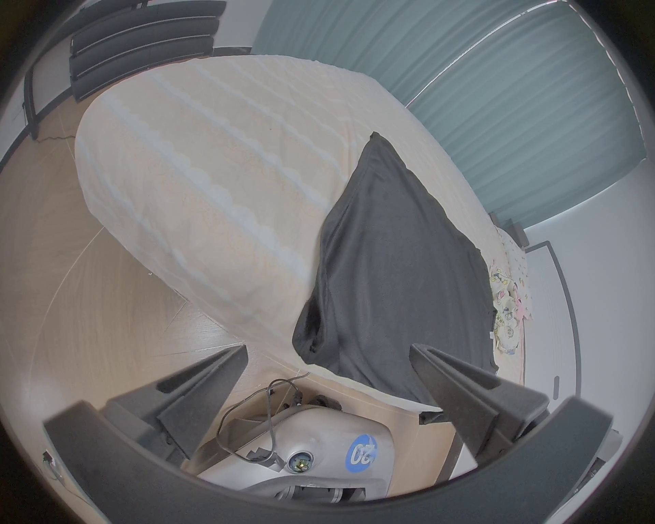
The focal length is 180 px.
In this image, the depth of the surface at (183, 309) is roughly 412 millimeters.
The range offset of the surface at (311, 382) beyond the surface at (334, 308) is 363 millimeters.
From the surface at (284, 340) to the surface at (311, 382) it is 484 millimeters.
A straight line from the surface at (334, 308) to the surface at (288, 323) would be 45 millimeters long.
